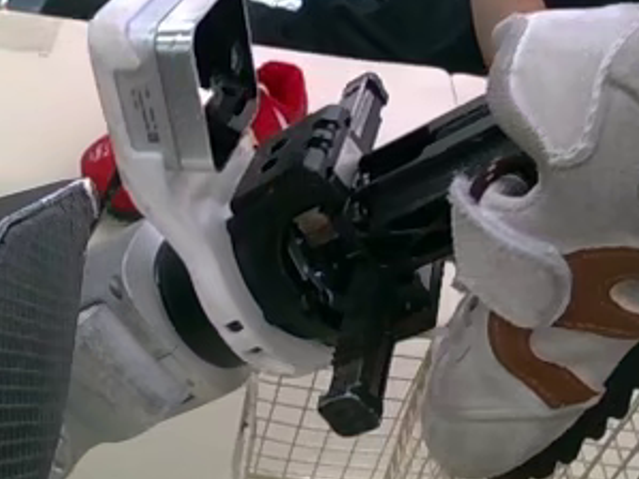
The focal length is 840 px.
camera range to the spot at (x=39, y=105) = 593 mm
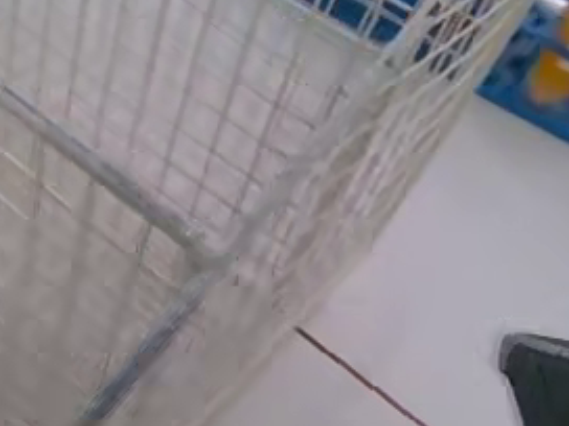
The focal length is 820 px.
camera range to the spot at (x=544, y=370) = 97 mm
